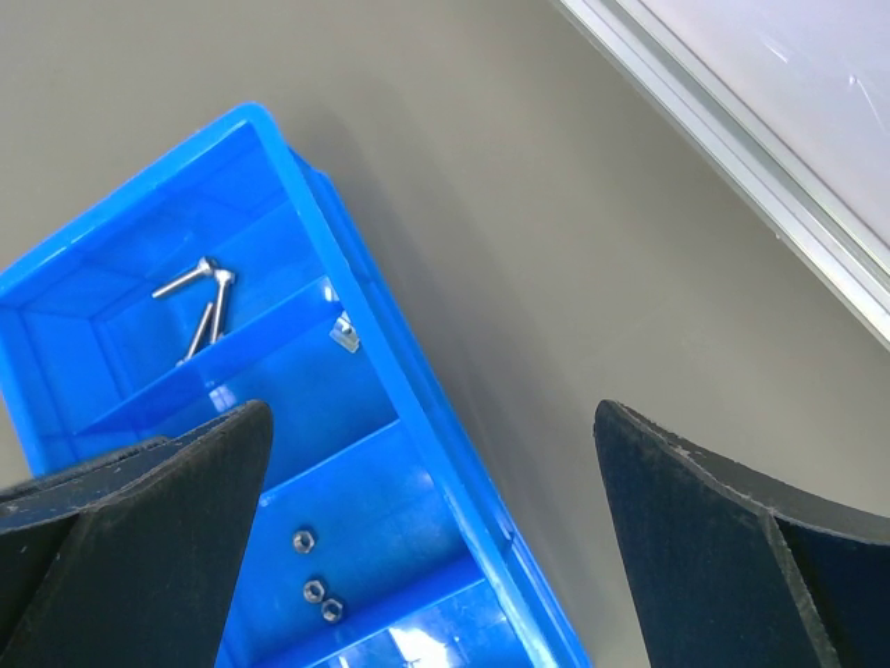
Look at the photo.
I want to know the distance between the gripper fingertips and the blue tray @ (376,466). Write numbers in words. One hundred eighty-four millimetres
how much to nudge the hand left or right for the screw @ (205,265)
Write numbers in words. Left one hundred forty-seven millimetres
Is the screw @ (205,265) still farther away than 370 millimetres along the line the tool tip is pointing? No
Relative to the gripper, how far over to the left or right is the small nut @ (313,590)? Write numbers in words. Left seventy-five millimetres
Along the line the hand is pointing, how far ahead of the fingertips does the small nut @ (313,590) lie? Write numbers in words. Twelve millimetres
